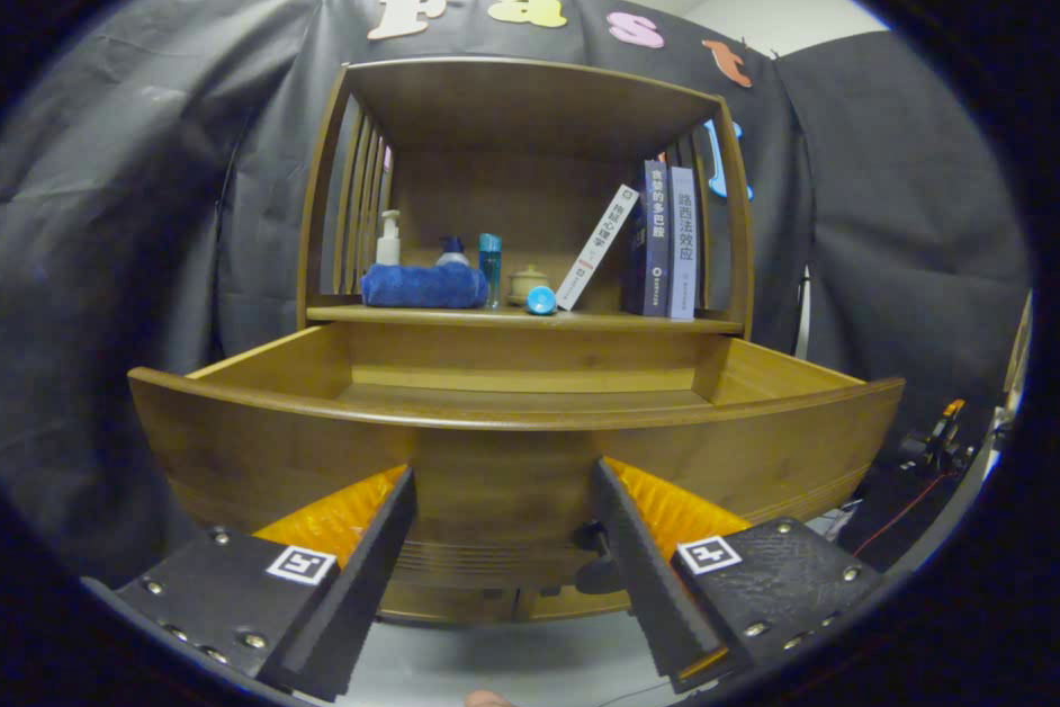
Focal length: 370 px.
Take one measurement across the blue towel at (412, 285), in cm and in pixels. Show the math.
True size ≈ 17.3 cm
Endpoints: (361, 285), (486, 285)
Size in pixels = 486 - 361 = 125 px
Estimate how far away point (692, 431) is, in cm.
14.6
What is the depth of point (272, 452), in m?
0.14
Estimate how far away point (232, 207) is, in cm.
58.5
